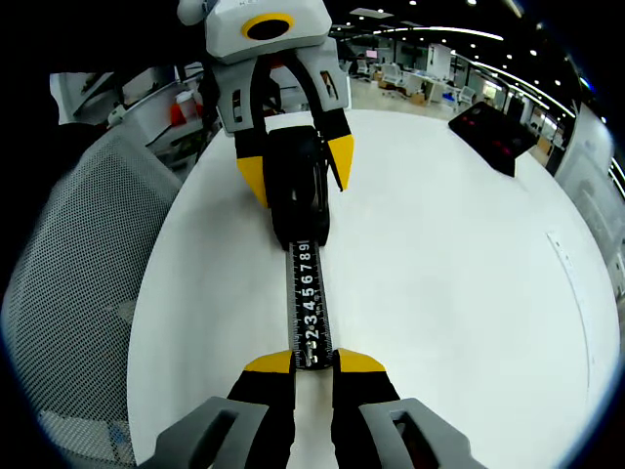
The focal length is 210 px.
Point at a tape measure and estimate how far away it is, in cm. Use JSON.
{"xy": [311, 341], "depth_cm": 11.7}
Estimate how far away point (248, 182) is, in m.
0.158
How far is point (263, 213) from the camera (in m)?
0.208
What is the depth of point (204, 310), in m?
0.146
